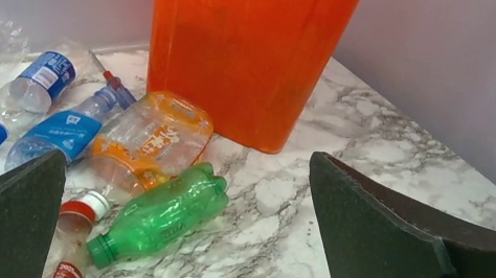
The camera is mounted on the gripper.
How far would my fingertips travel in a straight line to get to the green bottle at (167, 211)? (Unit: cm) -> 29.0
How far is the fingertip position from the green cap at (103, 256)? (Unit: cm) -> 29.4
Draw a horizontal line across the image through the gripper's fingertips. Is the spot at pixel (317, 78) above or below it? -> above
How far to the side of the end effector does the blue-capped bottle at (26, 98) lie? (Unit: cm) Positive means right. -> -22.7
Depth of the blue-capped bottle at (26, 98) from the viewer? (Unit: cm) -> 53.4
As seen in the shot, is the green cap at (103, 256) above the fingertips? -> no
